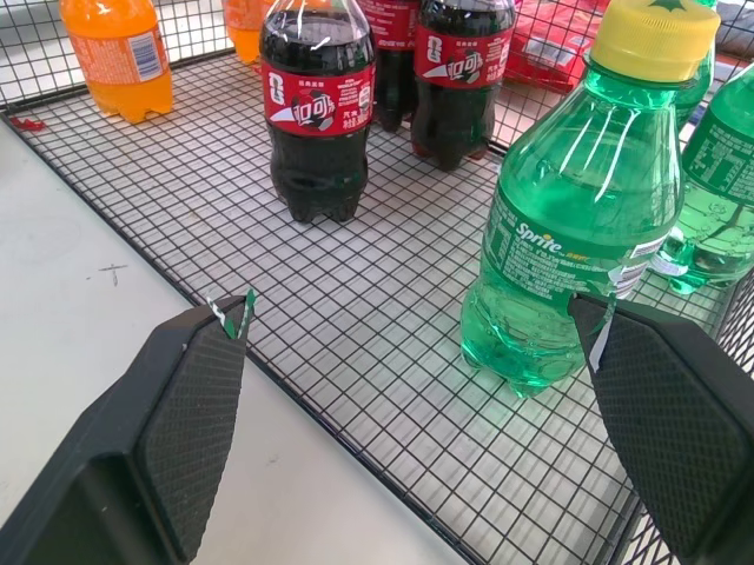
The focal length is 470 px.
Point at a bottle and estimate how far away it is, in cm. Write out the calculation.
Position in the image: (587, 199)
Opposite edges: (518, 141), (666, 235)
Apparent size = √((666 - 518)² + (235 - 141)²) = 175 px
True size ≈ 5.8 cm
Distance = focal length × true size / apparent size = 470 × 5.8 / 175 = 15.6 cm
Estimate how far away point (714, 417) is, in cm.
6.2
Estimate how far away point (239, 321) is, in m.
0.096
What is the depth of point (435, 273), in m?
0.285
